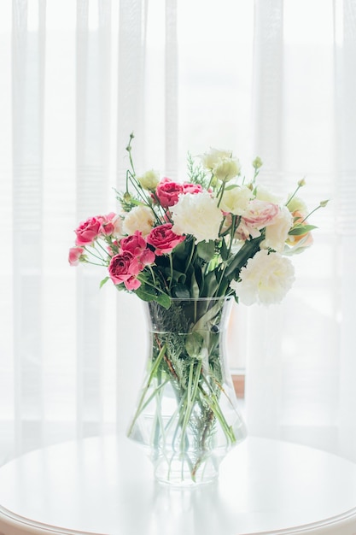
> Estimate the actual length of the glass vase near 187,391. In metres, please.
Approximately 0.250 m.
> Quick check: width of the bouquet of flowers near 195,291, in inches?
Approximately 11.3 in.
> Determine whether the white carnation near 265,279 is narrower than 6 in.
Yes.
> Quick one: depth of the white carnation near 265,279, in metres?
Approximately 1.246 m.
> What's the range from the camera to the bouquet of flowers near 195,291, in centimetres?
Approximately 130.5 cm.
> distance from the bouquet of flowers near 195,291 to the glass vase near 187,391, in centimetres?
Approximately 13.4 cm.
